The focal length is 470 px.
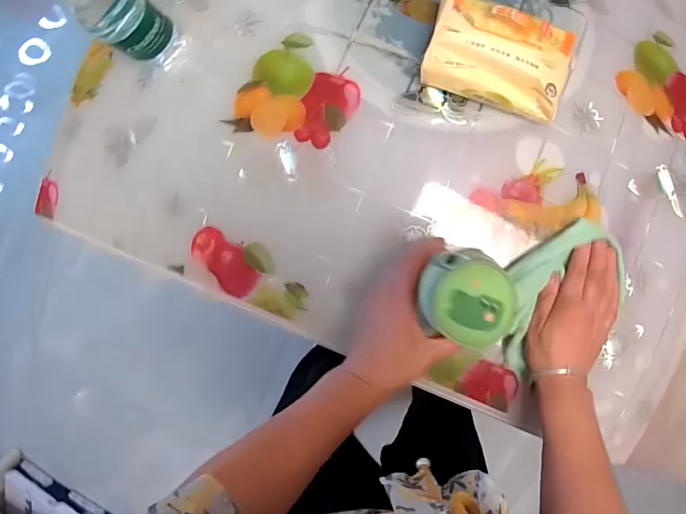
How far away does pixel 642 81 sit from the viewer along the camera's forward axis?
424 millimetres

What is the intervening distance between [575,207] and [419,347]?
0.749 feet

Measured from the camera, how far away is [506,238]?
452mm

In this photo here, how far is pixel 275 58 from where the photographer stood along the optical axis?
46.6 centimetres

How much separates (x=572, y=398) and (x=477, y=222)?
19.4cm

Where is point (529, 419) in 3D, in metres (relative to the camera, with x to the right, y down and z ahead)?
(0.202, 0.171, 0.452)

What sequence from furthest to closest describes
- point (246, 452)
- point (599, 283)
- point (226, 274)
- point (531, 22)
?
point (226, 274)
point (599, 283)
point (531, 22)
point (246, 452)

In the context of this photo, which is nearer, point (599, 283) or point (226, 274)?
point (599, 283)

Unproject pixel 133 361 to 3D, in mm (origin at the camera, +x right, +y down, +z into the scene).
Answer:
(-651, 303, 1316)

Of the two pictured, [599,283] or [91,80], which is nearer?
[599,283]

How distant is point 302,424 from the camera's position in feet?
1.053

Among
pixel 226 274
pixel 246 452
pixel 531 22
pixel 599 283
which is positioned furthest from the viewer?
pixel 226 274

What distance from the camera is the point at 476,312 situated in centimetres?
30.7

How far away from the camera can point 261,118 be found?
0.469m

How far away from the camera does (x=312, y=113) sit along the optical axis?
1.524 ft

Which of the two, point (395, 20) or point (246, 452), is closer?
point (246, 452)

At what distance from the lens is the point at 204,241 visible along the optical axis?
0.483 meters

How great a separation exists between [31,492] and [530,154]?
1861 mm

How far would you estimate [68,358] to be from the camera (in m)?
1.308

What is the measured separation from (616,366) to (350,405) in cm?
31.5

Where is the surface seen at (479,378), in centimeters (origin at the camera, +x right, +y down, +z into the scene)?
(14.3, 12.5, 46.0)

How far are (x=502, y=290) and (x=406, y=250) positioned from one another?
165 mm

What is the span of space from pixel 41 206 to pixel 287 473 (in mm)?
452
